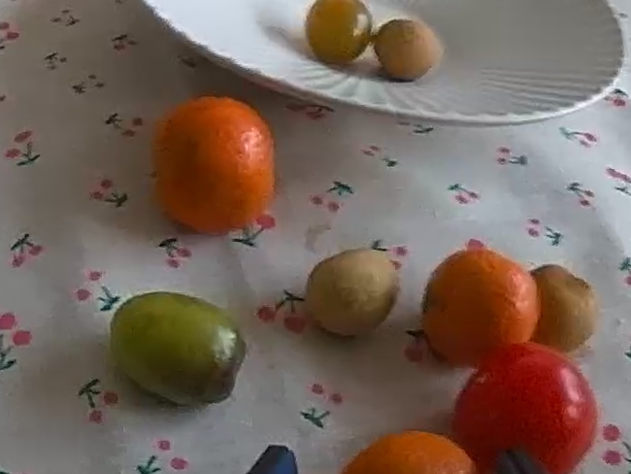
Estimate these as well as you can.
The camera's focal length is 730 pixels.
Operator: Real size question: the orange at (211, 142) or the small brown fruit at (351, 291), which is bigger?
Robot: the orange
Operator: Which way does the small brown fruit at (351, 291) have to go in the picture to reach the orange at (211, 142)? Up or down?
Robot: up
Operator: On the image's horizontal axis, does the small brown fruit at (351, 291) fall left or right of the orange at (211, 142)?
Robot: right
